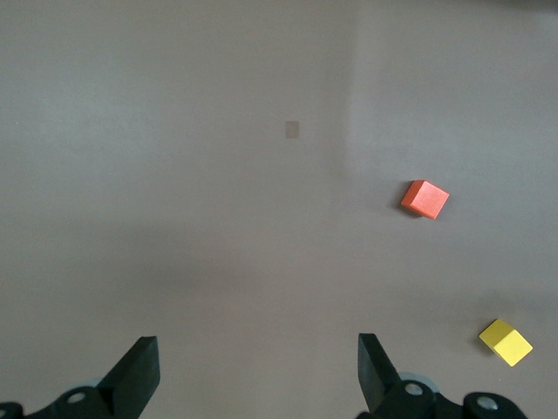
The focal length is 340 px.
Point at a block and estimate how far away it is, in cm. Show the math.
Location: (500, 336)
Opposite edges: (495, 352), (517, 331)
Size in the image = √((517 - 495)² + (352 - 331)²) = 30 px
Actual size ≈ 5.2 cm
Distance = focal length × actual size / size in the image = 340 × 5.2 / 30 = 58.9 cm
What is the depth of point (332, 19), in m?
0.57
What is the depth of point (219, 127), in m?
0.59
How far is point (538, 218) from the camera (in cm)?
60.0
